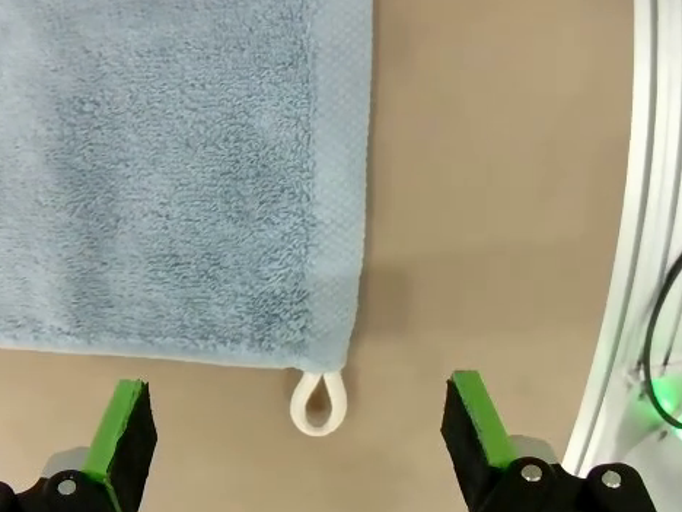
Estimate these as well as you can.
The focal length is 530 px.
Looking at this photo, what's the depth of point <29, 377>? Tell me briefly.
Roughly 19.2 centimetres.
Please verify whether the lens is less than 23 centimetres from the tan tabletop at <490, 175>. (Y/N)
Y
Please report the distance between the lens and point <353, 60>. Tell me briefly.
About 15.6 centimetres from the camera.
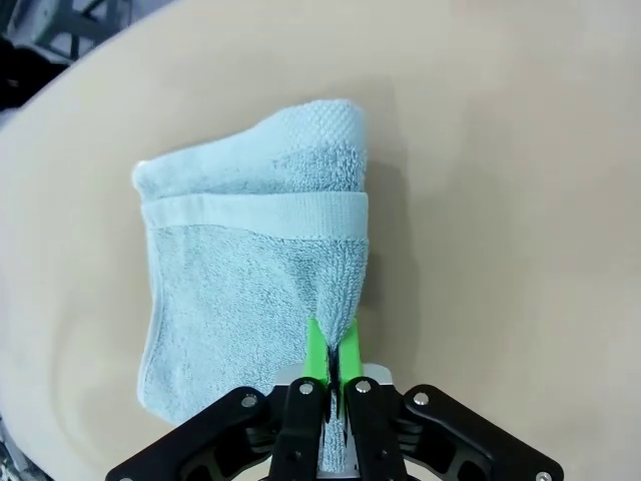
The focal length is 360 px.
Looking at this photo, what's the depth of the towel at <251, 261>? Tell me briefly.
Roughly 18.0 centimetres.
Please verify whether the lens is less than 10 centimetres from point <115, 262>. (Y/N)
N
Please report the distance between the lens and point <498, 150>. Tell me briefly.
About 16.6 centimetres from the camera.
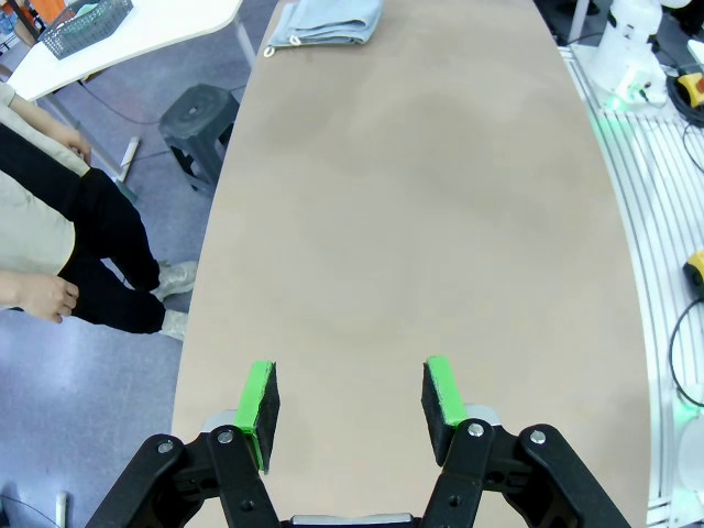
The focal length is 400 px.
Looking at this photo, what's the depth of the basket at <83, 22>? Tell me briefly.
Roughly 85.1 centimetres.
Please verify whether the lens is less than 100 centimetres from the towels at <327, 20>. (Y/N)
Y
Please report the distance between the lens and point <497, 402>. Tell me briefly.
About 40.8 centimetres from the camera.
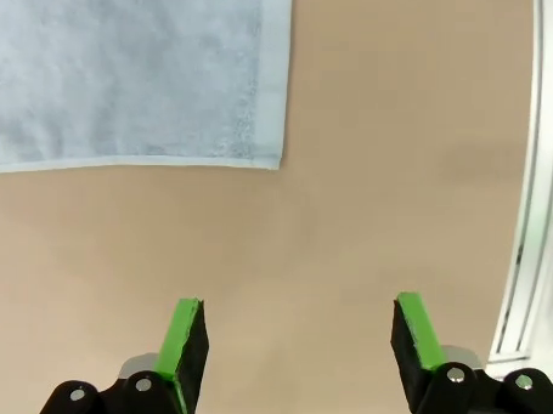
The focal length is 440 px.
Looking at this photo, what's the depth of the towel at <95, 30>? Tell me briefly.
Roughly 27.2 centimetres.
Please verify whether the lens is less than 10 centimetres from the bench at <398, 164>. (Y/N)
N
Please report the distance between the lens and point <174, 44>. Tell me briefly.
About 27.3 centimetres from the camera.
